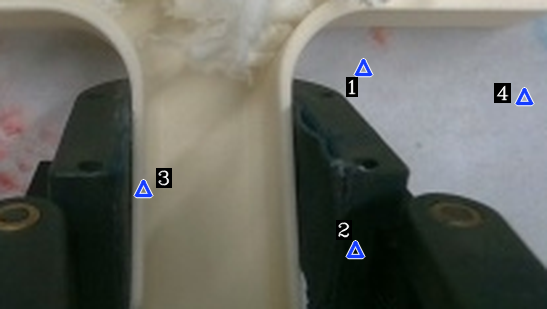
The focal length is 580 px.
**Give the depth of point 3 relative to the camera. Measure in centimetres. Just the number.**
9.4

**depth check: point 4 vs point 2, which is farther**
point 4

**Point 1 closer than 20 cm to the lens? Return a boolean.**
true

